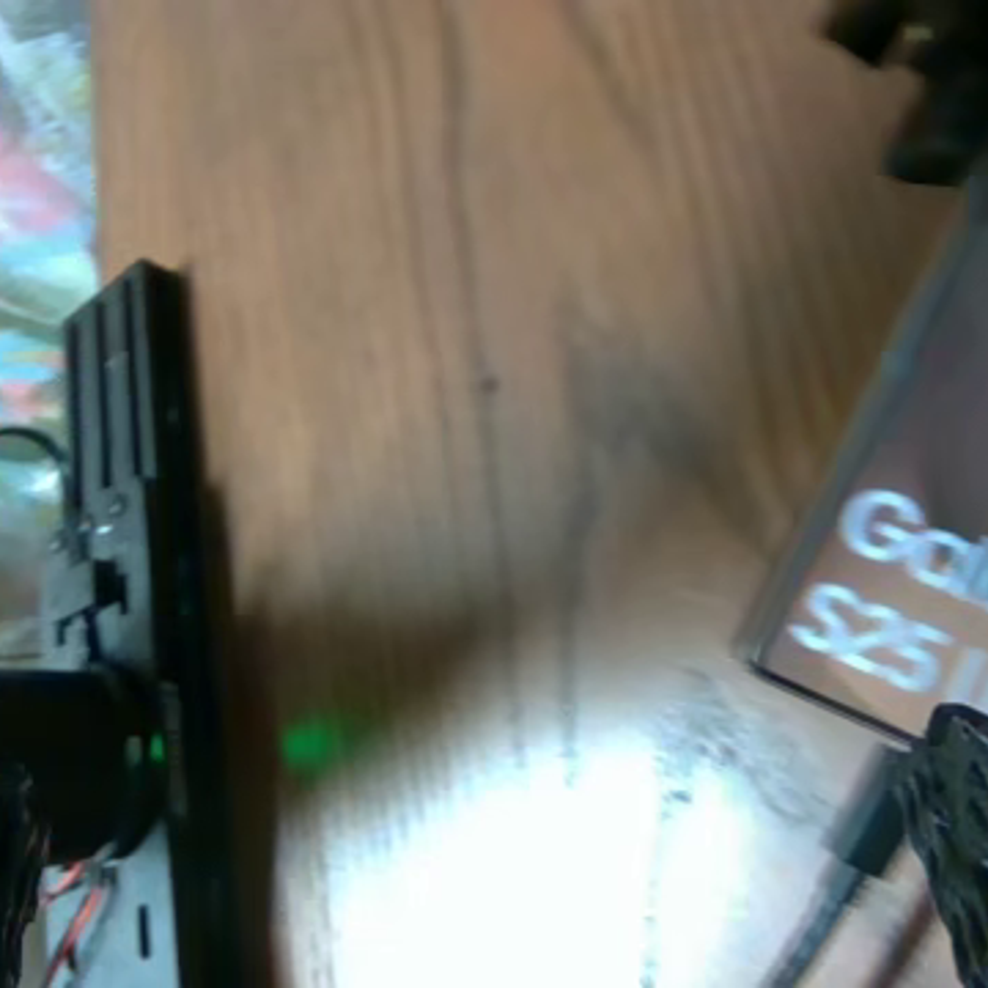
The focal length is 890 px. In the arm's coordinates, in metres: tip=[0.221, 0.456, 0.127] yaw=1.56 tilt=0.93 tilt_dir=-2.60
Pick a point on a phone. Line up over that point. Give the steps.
Phone: pixel (939, 591)
Where the gripper would land: (777, 804)
Gap right in the picture: about 0.044 m
Gap up in the picture: about 0.034 m
Picture right, in the arm's axes = (cos(yaw), sin(yaw)) = (cos(1.56), sin(1.56)) = (0.011, 1.000)
Picture up, in the arm's axes = (-sin(yaw), cos(yaw)) = (-1.000, 0.011)
Move = gap right * picture right + gap up * picture up = 0.044 * (0.011, 1.000) + 0.034 * (-1.000, 0.011) = (-0.034, 0.044) m
Goal = tip + move = (0.221, 0.456) + (-0.034, 0.044) = (0.187, 0.500) m
Length of the move = sqrt((-0.034)^2 + 0.044^2) = 0.056 m
Lined up before moving (within 0.02 m)? 0.056 >= 0.02, so no
